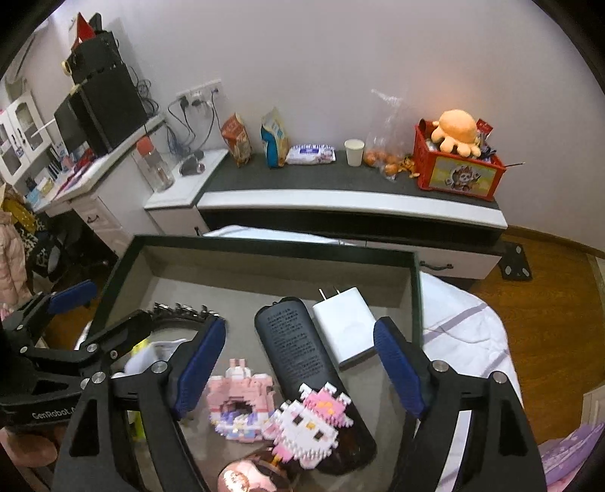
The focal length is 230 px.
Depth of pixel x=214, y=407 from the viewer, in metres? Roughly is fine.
0.14 metres.
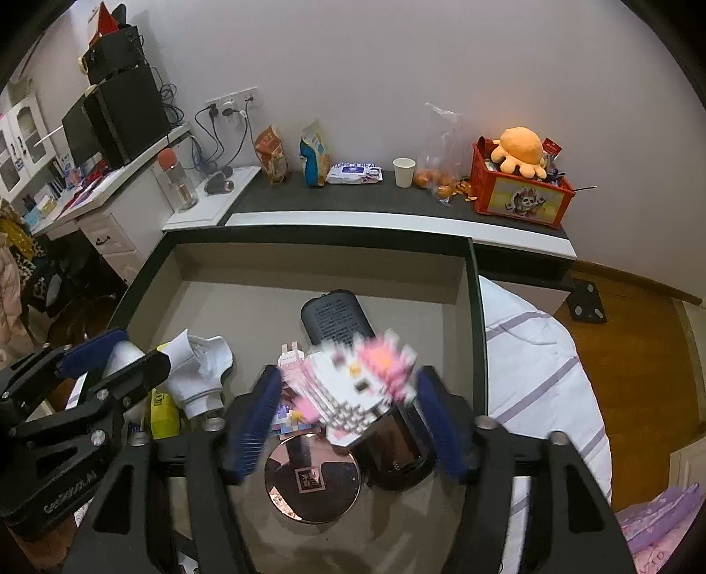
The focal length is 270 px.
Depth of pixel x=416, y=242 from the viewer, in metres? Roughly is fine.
0.19 metres.
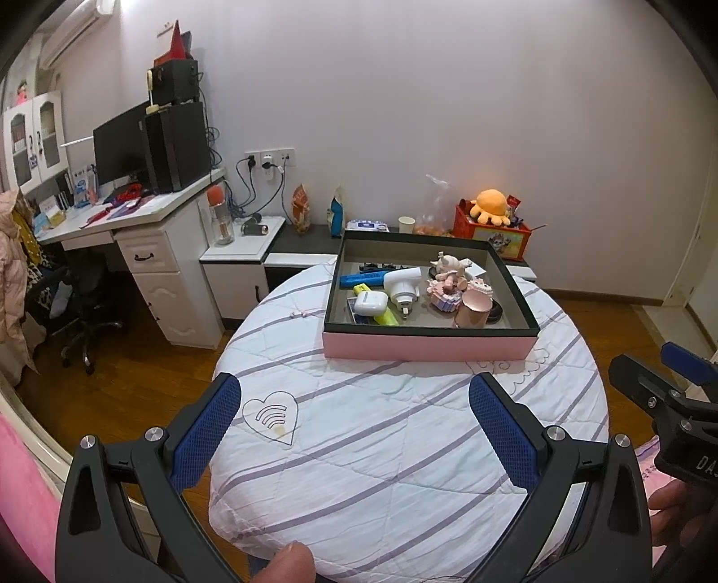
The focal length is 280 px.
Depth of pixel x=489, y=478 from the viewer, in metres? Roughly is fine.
0.21 metres.
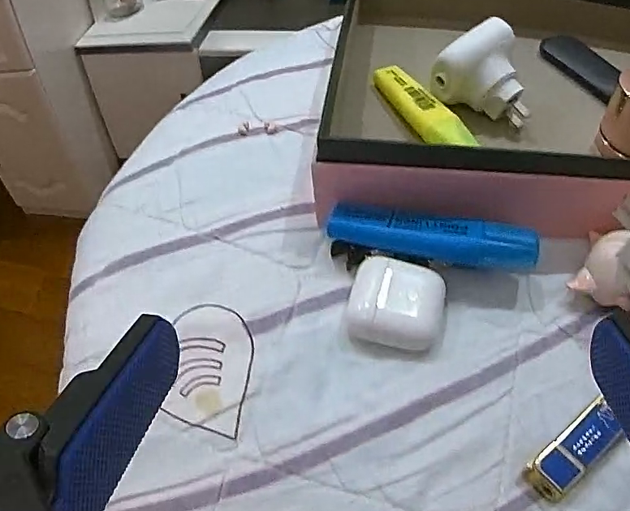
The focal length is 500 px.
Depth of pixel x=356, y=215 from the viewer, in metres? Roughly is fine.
0.25 metres.
